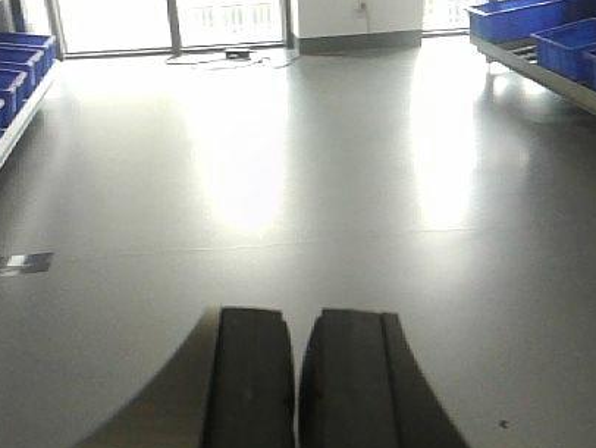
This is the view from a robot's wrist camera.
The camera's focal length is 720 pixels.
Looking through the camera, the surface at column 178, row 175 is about 118 in away.
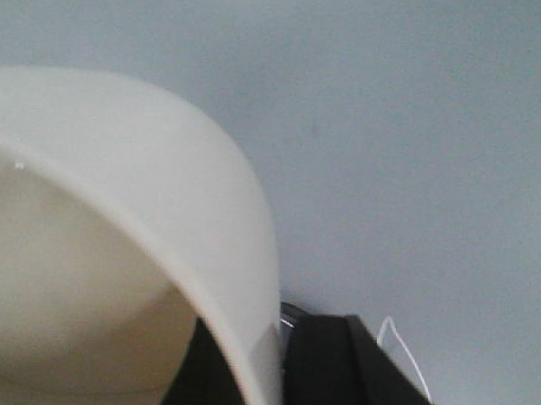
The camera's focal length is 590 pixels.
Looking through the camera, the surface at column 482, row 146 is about 43 in away.
